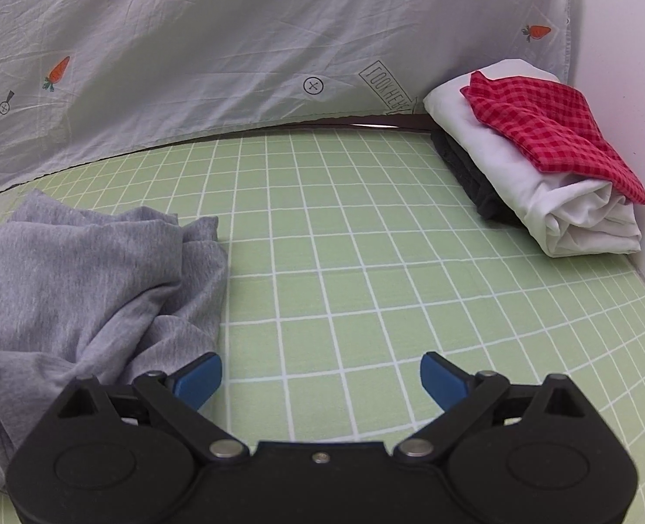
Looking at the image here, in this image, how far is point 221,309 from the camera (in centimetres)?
24.0

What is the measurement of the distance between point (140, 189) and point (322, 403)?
343 mm

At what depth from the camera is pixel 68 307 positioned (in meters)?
0.178

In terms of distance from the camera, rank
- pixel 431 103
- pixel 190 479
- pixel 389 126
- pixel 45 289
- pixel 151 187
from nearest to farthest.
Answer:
pixel 190 479, pixel 45 289, pixel 151 187, pixel 431 103, pixel 389 126

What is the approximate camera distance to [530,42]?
0.400m

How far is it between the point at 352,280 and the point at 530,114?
0.875 feet

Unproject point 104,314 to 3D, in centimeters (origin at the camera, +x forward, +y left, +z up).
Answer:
(18.4, 15.0, -3.4)

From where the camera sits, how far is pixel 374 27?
14.89 inches

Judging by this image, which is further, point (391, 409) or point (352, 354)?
point (352, 354)

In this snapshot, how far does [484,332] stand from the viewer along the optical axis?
0.237 metres

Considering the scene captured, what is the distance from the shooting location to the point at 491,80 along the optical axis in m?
0.335

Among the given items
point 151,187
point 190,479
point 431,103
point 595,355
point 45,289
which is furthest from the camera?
point 431,103

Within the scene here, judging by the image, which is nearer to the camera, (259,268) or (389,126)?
(259,268)

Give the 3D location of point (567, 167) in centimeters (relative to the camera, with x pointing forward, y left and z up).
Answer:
(23.9, -23.7, 9.5)

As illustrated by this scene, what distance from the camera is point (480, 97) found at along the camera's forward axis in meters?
0.323

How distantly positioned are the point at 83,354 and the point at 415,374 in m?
0.228

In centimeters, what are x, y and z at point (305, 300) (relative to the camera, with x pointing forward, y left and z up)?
(25.1, 1.4, -3.0)

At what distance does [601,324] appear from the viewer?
0.803ft

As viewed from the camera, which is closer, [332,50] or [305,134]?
[332,50]

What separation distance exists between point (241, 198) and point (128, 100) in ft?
0.990

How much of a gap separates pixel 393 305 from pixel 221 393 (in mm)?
146

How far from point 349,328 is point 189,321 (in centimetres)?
11.4

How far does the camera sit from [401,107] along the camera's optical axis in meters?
0.490
